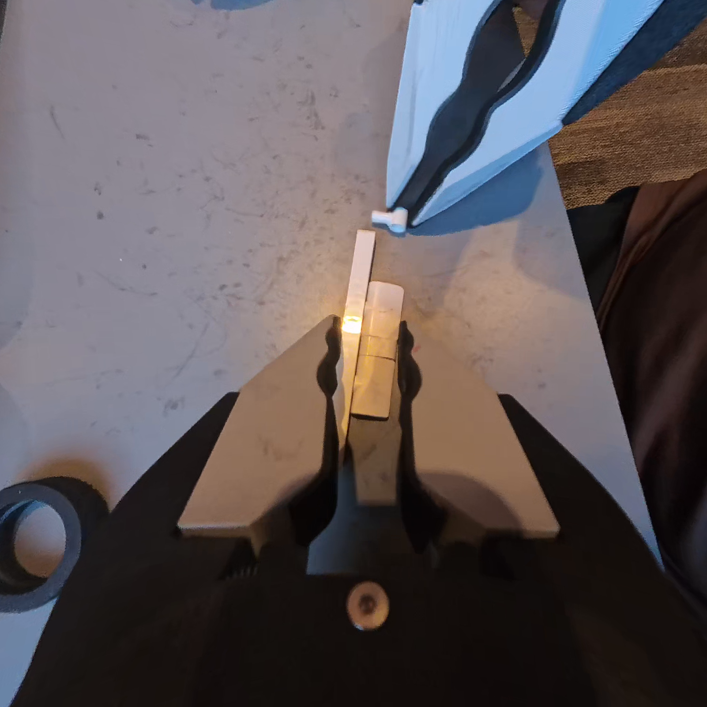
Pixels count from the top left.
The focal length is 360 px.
Estimate how far from the lens the surface at x=19, y=153 is.
17.3cm.
Kindly provide the distance between the surface at x=0, y=122 and the surface at x=19, y=153.
2.0cm.
If I drew a straight line from the surface at x=160, y=539 to the surface at x=3, y=547, how long would it be?
12.8cm.
